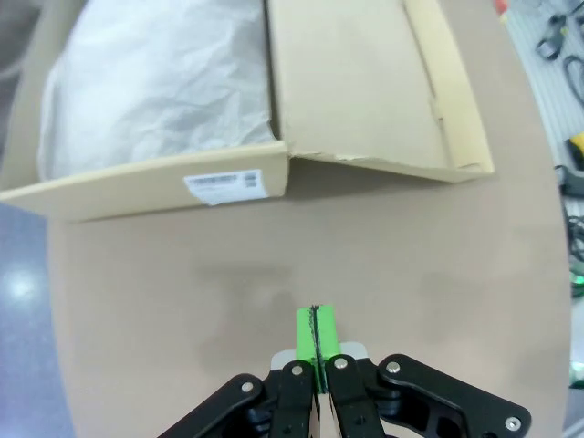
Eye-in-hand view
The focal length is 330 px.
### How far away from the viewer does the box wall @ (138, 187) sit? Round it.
~0.21 meters.

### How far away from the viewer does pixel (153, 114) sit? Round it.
~0.22 meters.

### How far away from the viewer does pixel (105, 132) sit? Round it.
~0.22 meters.

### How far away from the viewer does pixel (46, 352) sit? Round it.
~0.28 meters.

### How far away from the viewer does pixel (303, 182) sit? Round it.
~0.31 meters.

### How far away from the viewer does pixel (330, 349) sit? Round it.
~0.12 meters.

